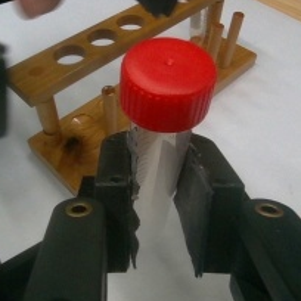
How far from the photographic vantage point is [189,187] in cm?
8.8

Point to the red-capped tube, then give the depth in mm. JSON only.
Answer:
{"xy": [167, 114], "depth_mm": 57}

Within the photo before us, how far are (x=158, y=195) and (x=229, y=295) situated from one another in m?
0.14

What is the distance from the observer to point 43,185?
24.8 centimetres

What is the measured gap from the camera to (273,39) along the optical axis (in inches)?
15.28

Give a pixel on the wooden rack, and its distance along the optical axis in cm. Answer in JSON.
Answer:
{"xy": [106, 55], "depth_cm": 21.7}

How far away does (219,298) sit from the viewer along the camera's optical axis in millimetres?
203

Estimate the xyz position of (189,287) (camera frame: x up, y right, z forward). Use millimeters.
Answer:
(-86, 24, 206)

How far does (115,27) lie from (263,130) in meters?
0.16

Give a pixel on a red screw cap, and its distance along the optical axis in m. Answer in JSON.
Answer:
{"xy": [167, 89], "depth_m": 0.054}

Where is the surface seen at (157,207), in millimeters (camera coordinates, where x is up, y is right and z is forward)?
(-17, 2, 97)

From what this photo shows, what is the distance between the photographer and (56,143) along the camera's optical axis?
25.4cm

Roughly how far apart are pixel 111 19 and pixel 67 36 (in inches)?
6.62

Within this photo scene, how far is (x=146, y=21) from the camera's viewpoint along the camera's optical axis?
0.24 meters

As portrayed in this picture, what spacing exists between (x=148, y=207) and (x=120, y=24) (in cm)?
19.2

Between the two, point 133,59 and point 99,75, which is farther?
point 99,75

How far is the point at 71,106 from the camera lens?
305 mm

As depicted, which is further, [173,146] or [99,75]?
[99,75]

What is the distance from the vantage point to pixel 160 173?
8.3 cm

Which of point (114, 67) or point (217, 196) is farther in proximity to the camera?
point (114, 67)
